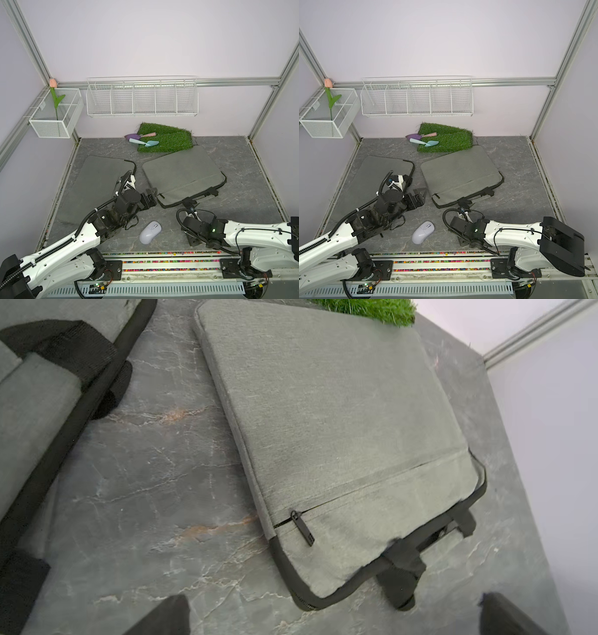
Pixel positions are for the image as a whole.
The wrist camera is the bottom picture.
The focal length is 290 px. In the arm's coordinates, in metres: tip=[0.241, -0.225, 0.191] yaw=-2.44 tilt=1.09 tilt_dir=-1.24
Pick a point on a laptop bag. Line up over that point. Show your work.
Laptop bag: at (334, 416)
Going straight down, the gripper lands at: (191, 616)
Gap right in the picture ≈ 0.102 m
Gap up in the picture ≈ 0.182 m
Picture right, in the arm's axes = (cos(yaw), sin(yaw)) = (cos(-2.44), sin(-2.44)) = (-0.764, -0.645)
Picture up, in the arm's axes = (-sin(yaw), cos(yaw)) = (0.645, -0.764)
Move = gap right × picture right + gap up × picture up = 0.102 × (-0.764, -0.645) + 0.182 × (0.645, -0.764) = (0.039, -0.205) m
Target = tip + move = (0.241, -0.225) + (0.039, -0.205) = (0.280, -0.430) m
Distance to move = √(0.039² + (-0.205)²) = 0.209 m
Lined up to begin with (within 0.02 m)? 0.209 ≥ 0.02, so no
